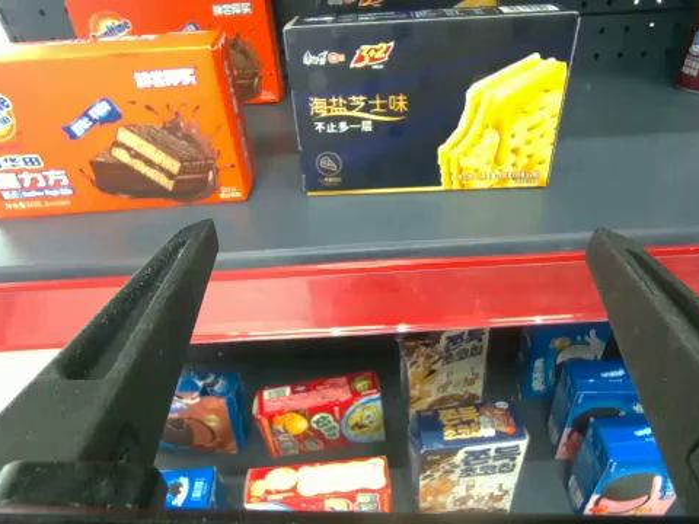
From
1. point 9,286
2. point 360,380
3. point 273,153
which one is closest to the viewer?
point 9,286

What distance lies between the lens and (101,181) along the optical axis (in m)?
0.312

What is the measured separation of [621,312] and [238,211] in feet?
0.820

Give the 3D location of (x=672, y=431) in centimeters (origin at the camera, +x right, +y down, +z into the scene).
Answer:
(6.1, 3.2, 8.8)

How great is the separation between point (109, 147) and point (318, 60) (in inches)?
5.45

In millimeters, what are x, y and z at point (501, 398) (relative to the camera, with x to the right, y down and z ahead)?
(195, 173, 604)

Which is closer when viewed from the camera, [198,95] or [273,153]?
[198,95]

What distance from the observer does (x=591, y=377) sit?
0.516m

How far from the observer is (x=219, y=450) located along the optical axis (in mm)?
549

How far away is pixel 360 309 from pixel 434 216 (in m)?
0.077

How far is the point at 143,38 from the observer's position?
276mm

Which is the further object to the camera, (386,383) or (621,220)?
(386,383)

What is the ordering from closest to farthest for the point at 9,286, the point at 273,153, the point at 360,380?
1. the point at 9,286
2. the point at 273,153
3. the point at 360,380

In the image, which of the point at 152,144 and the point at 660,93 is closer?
the point at 152,144

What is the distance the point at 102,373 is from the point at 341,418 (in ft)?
1.564

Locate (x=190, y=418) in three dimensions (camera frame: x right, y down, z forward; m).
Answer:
(-0.173, 0.171, 0.529)

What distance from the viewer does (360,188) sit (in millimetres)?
318

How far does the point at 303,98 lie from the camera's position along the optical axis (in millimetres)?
283

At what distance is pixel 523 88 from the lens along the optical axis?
276 millimetres

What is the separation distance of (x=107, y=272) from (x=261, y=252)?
0.088m

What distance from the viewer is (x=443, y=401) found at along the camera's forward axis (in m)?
0.580

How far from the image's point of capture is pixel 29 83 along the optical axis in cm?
27.5

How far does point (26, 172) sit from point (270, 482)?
0.335 meters
